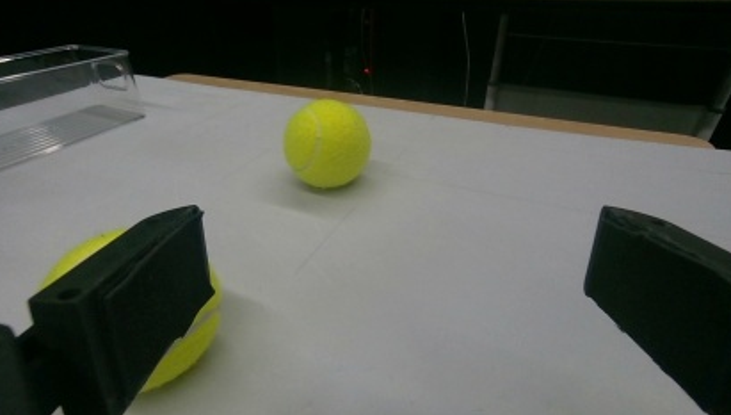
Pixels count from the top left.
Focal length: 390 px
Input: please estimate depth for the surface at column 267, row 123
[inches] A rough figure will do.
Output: Estimated at 17 in.
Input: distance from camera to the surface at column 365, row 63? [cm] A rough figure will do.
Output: 186 cm, roughly.
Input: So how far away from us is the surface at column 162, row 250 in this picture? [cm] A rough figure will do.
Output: Its depth is about 7 cm.
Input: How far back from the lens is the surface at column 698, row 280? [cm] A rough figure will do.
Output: 7 cm.
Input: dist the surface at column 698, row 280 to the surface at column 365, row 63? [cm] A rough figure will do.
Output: About 193 cm apart.
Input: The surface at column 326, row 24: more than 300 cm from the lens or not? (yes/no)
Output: no
